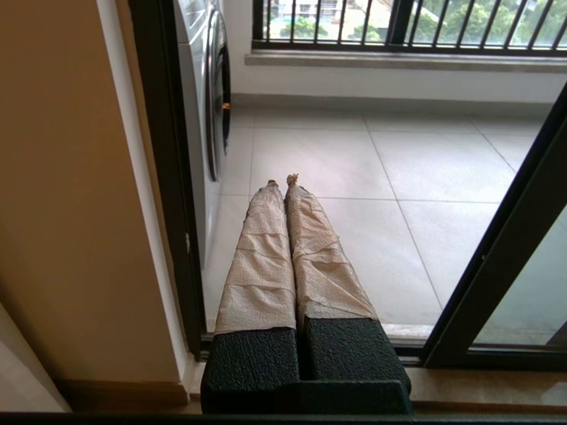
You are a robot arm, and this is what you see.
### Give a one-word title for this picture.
Doorway

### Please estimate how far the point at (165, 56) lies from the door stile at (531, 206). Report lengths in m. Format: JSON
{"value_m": 0.64}

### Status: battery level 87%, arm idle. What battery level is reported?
The reported battery level is 87%.

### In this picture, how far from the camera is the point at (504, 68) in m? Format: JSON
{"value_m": 2.05}

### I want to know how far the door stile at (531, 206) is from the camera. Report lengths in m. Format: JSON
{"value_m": 0.69}

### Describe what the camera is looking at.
The view looks through a dark-framed doorway onto a tiled floor, with a front-loading machine on the left and a barred window at the far side. In the foreground, the gripper's two black fingers are wrapped in beige tape and point forward. Greenery can be seen outside the window.

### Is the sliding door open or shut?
The sliding door is open.

